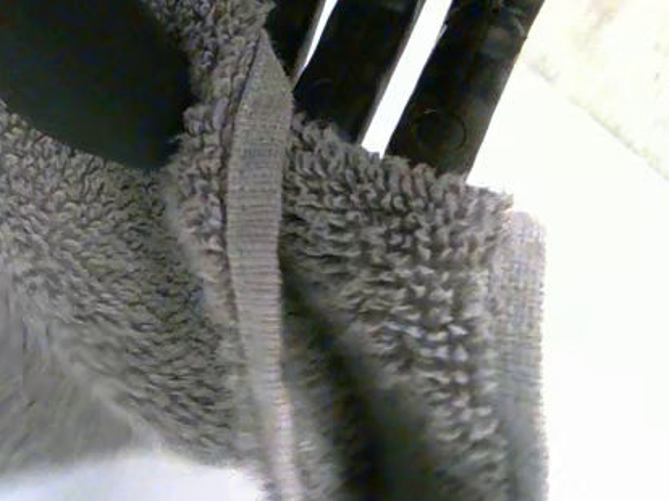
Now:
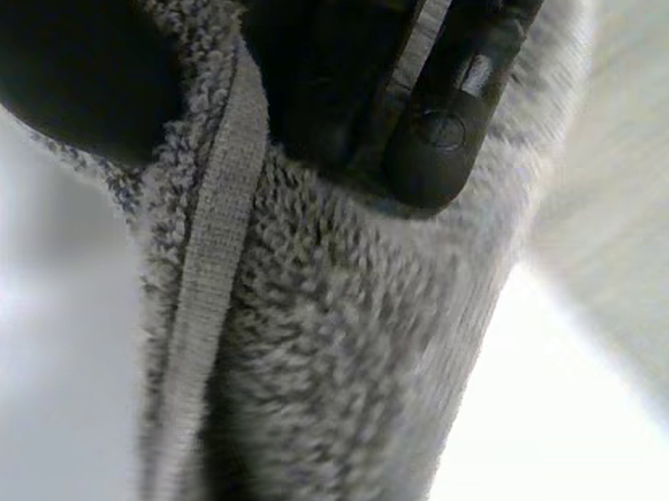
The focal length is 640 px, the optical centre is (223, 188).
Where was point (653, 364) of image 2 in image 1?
out of view
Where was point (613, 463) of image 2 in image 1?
out of view
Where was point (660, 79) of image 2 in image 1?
out of view
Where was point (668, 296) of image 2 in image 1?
out of view
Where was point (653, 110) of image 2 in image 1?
out of view
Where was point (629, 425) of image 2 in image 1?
out of view
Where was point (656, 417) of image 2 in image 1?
out of view
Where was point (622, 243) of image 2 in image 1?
out of view
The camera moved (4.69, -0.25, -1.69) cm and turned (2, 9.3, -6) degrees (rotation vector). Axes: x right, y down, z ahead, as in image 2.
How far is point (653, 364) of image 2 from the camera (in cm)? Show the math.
Match in image 1: out of view, so can't triangulate
Depth by eye: about 57.1 cm
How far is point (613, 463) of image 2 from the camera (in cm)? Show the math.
Match in image 1: out of view, so can't triangulate
Depth by eye: about 50.4 cm
